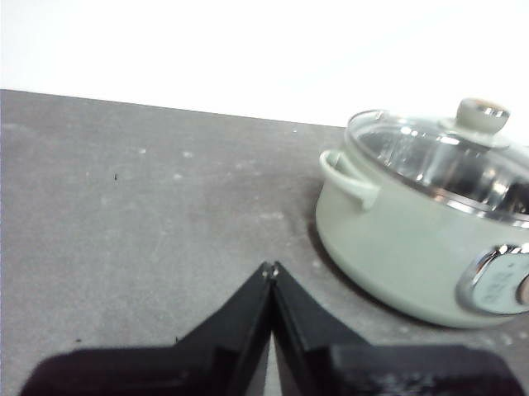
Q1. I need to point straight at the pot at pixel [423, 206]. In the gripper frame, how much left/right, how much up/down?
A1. 12.5 cm right, 4.2 cm down

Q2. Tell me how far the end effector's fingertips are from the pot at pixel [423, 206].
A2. 21.5 cm

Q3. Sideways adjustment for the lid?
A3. 20.2 cm right

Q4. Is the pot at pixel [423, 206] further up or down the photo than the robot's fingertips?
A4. up

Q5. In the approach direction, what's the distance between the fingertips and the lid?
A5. 33.5 cm

